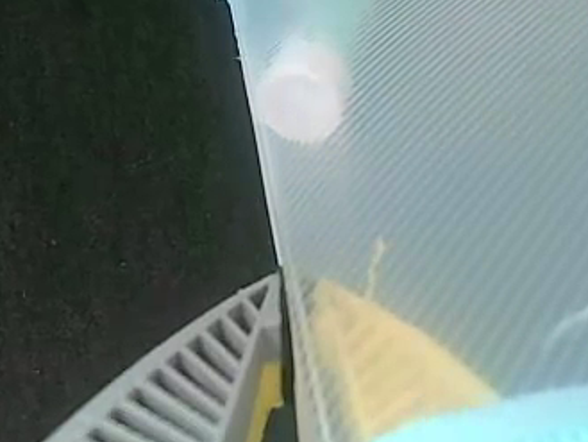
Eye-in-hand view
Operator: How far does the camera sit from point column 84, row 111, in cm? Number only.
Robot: 26
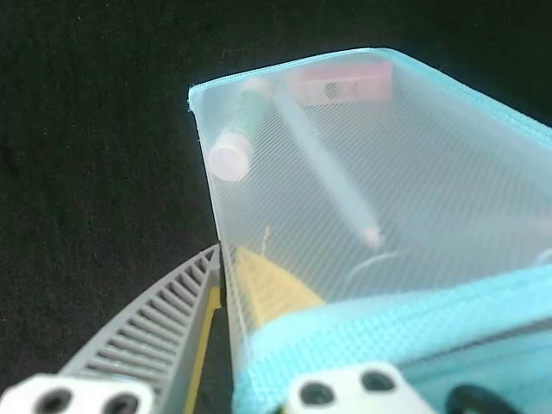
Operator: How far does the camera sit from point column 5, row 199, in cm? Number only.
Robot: 28
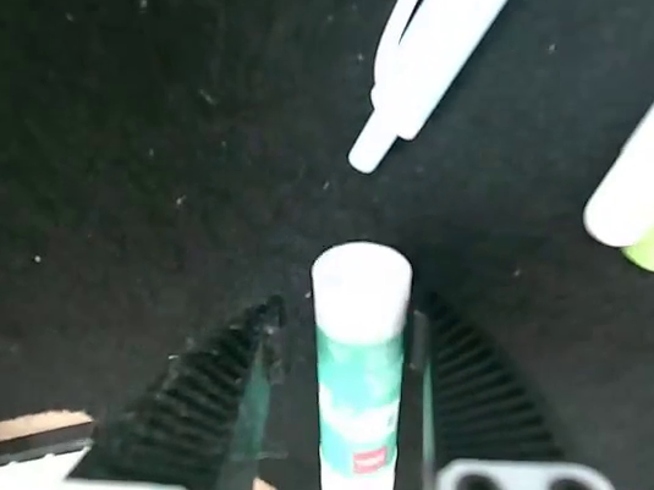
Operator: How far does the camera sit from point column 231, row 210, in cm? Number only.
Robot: 13
